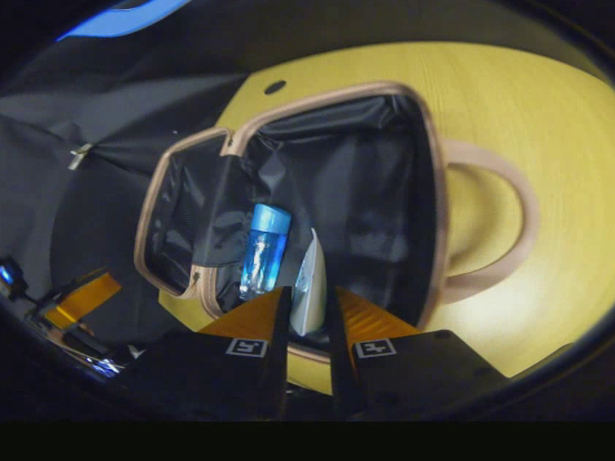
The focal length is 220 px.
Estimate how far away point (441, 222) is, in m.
0.13
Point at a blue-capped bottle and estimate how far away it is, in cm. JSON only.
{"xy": [269, 218], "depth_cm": 23.4}
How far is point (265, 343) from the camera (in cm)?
7.0
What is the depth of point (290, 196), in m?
0.26
